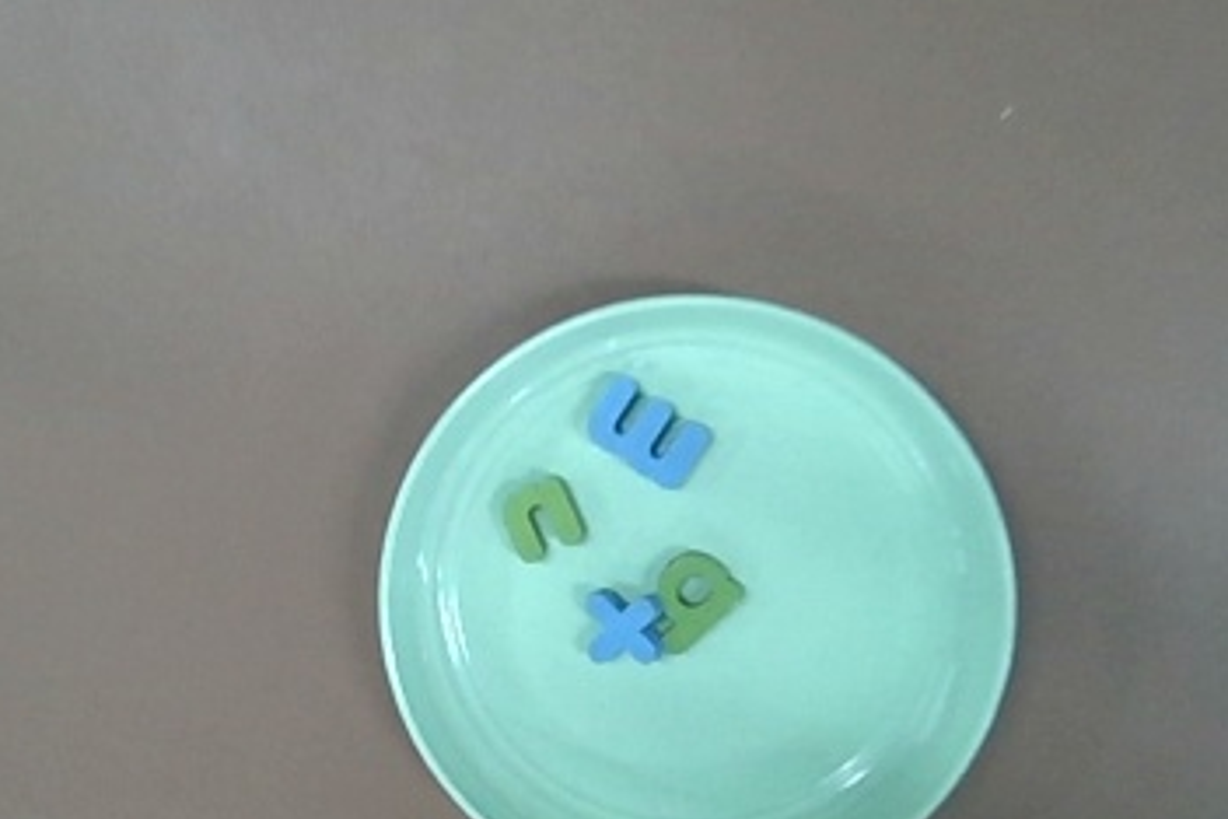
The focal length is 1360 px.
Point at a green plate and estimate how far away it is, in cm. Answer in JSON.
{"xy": [732, 771], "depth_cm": 45.9}
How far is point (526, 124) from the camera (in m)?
0.443
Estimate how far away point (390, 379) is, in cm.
46.2
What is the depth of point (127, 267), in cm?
46.9
